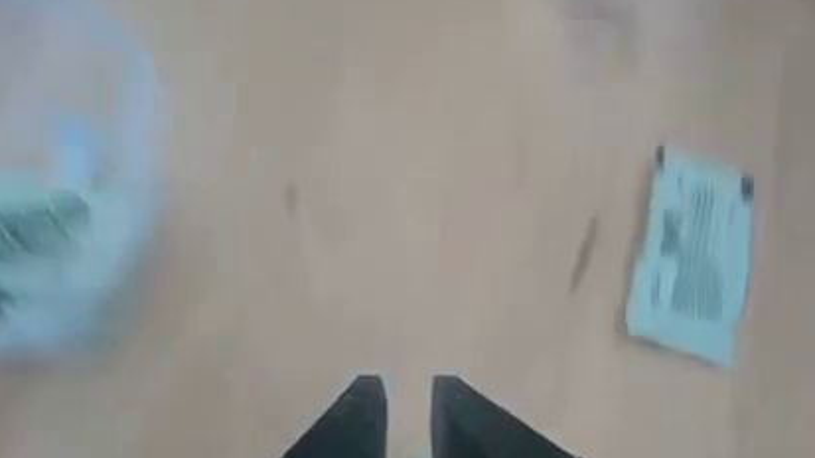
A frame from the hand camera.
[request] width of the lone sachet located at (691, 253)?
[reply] About 3.3 cm.
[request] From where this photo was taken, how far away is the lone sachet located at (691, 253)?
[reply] Depth: 19.0 cm.
